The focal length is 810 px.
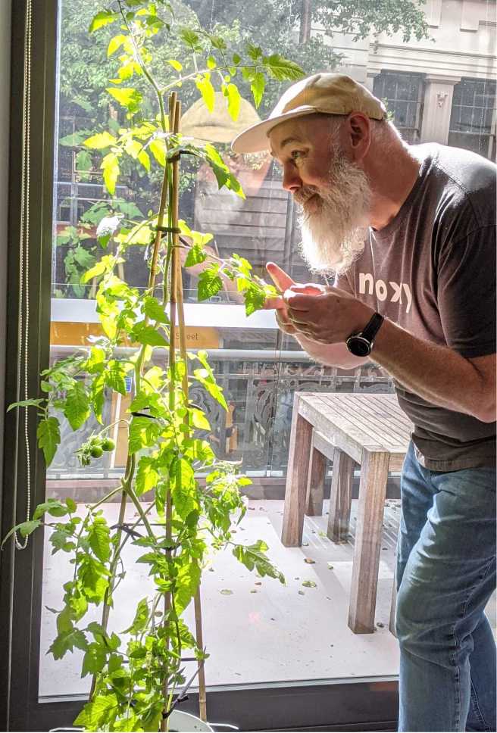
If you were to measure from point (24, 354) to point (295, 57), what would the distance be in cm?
97

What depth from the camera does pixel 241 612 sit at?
218cm

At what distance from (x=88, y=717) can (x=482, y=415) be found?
983 millimetres

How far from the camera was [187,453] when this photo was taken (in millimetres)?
1640

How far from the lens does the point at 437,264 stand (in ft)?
5.20

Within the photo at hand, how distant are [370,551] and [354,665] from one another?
327mm

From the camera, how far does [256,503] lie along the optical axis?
216 cm

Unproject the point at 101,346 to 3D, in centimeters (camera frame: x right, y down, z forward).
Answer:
(-31, -4, 170)

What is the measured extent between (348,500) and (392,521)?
5.4 inches

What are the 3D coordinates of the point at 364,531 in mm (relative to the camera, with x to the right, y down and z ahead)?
(313, 443, 2188)

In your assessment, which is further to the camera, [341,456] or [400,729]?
[341,456]

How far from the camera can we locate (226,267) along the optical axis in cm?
194

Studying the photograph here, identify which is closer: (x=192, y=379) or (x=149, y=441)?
(x=149, y=441)

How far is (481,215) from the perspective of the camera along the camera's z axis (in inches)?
59.1

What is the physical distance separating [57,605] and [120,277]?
85 centimetres

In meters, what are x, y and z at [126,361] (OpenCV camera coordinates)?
(-0.25, -0.01, 1.70)

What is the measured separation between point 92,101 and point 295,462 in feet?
3.39

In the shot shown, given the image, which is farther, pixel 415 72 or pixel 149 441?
pixel 415 72

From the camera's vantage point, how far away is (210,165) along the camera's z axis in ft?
5.11

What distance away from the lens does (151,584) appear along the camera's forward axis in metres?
2.12

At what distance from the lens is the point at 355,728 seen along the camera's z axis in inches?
88.7
